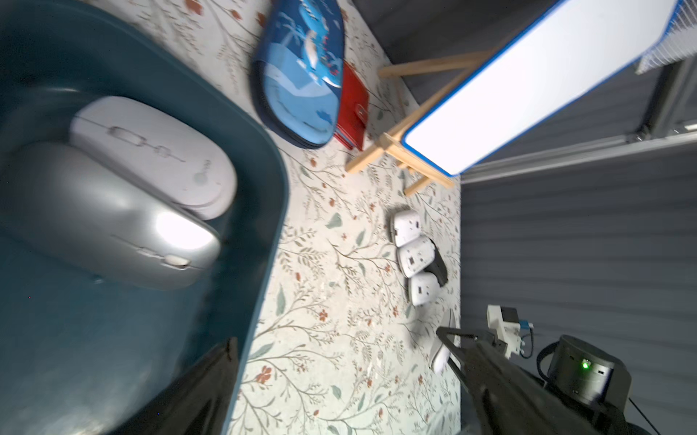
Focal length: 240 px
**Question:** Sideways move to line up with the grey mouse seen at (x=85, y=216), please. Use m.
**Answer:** Left 0.135 m.

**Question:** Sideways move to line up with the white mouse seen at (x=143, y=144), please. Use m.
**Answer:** Left 0.133 m.

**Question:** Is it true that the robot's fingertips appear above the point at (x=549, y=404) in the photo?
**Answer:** Yes.

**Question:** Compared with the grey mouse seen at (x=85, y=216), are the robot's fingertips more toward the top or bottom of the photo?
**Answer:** Bottom.

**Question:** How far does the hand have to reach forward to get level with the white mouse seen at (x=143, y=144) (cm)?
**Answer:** 10.0 cm.

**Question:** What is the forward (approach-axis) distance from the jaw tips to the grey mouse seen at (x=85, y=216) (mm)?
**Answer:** 50 mm.

